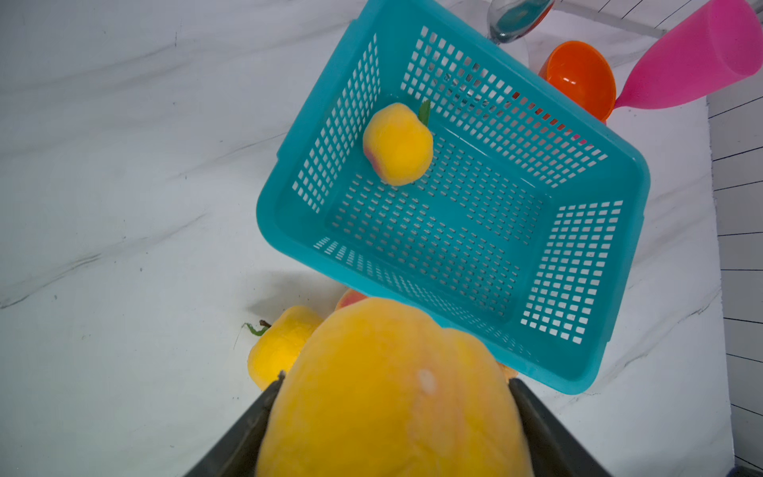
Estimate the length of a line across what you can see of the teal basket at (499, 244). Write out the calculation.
True size ≈ 35.0 cm
Opposite edges: (306, 100), (630, 266)
Size in pixels = √((630 - 306)² + (266 - 100)²) = 364 px
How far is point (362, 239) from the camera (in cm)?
32.0
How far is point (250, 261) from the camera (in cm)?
29.7
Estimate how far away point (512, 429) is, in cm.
6.5
